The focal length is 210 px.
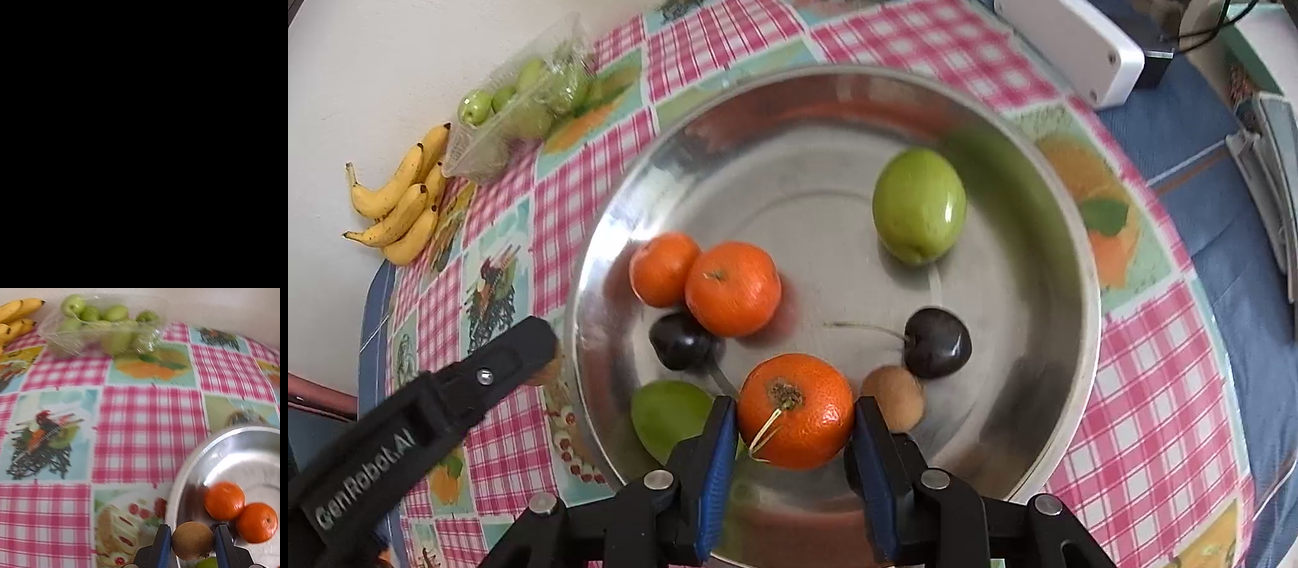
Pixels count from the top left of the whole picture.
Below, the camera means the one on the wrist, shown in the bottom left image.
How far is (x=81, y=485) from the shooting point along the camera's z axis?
187 millimetres

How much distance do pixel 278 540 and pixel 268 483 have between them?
6.6 centimetres

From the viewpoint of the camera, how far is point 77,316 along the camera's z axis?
30.6 cm

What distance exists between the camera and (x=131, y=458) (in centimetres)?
20.5

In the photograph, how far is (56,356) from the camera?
292mm

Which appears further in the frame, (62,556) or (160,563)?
(62,556)

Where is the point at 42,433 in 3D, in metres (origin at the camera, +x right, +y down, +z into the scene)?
(-0.112, 0.001, 0.219)

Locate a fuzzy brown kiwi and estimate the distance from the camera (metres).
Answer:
[193,541], 0.098 metres

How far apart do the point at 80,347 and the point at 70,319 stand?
82 millimetres

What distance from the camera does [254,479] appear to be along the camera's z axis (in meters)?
0.19

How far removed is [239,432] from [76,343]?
0.769 ft

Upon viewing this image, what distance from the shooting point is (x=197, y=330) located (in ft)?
1.17

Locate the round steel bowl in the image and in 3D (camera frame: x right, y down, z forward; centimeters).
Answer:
(268, 437), at (14.1, 0.6, 19.9)

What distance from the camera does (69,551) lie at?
153 mm

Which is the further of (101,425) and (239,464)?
(101,425)

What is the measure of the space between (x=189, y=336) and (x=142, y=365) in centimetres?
12.8

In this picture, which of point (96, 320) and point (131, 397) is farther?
point (96, 320)

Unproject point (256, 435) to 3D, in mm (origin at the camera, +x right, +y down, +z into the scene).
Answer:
(124, 4, 197)

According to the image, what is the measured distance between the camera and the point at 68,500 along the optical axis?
0.587 ft
